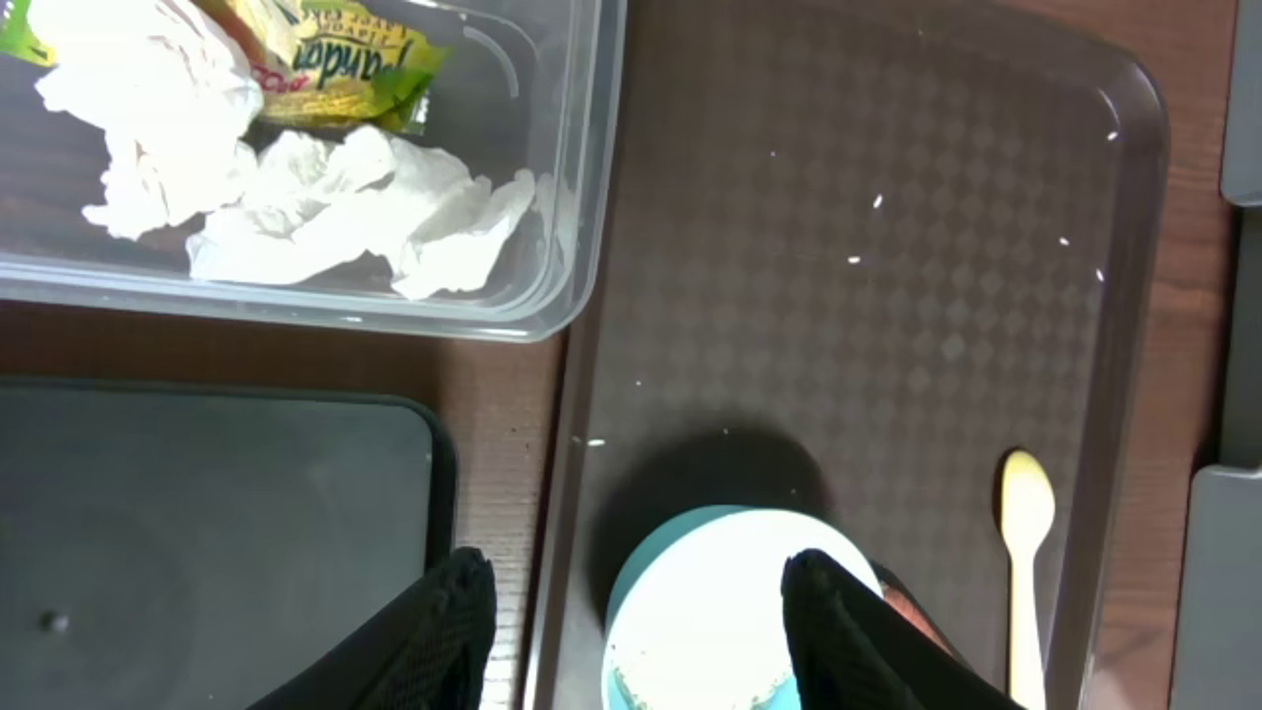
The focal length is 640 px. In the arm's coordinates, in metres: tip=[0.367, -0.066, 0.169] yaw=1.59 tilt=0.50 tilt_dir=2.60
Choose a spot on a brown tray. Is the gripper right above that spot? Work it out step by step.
Brown tray: pixel (860, 322)
Going straight down, the gripper lands at: (512, 422)
Offset right in the picture: about 0.163 m
Offset up in the picture: about 0.044 m
Picture right, in the arm's axes = (cos(yaw), sin(yaw)) = (cos(1.59), sin(1.59)) = (-0.019, 1.000)
Picture up, in the arm's axes = (-sin(yaw), cos(yaw)) = (-1.000, -0.019)
Move = offset right * picture right + offset up * picture up = 0.163 * (-0.019, 1.000) + 0.044 * (-1.000, -0.019) = (-0.047, 0.162) m
New position = tip + move = (0.367, -0.066) + (-0.047, 0.162) = (0.320, 0.096) m
Distance to move = sqrt((-0.047)^2 + 0.162^2) = 0.169 m
Lined up (within 0.02 m)? 0.169 >= 0.02, so no
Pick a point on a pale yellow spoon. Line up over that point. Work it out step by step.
Pale yellow spoon: pixel (1028, 501)
Going straight down, the gripper lands at: (512, 422)
Offset right in the picture: about 0.263 m
Offset up in the picture: about -0.048 m
Picture right, in the arm's axes = (cos(yaw), sin(yaw)) = (cos(1.59), sin(1.59)) = (-0.019, 1.000)
Picture up, in the arm's axes = (-sin(yaw), cos(yaw)) = (-1.000, -0.019)
Move = offset right * picture right + offset up * picture up = 0.263 * (-0.019, 1.000) + (-0.048) * (-1.000, -0.019) = (0.043, 0.264) m
New position = tip + move = (0.367, -0.066) + (0.043, 0.264) = (0.410, 0.198) m
Distance to move = sqrt(0.043^2 + 0.264^2) = 0.267 m
Lined up before the move (within 0.02 m)? 0.267 >= 0.02, so no
